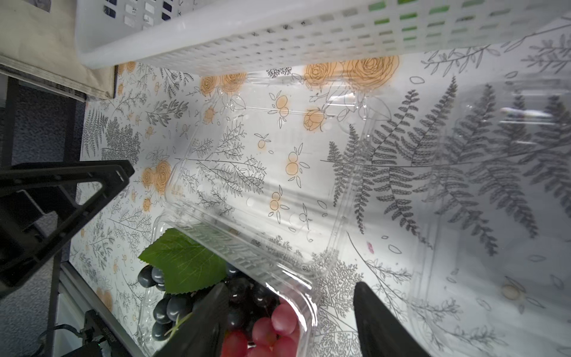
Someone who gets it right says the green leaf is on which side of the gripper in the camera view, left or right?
left

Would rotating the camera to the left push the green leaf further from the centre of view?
no

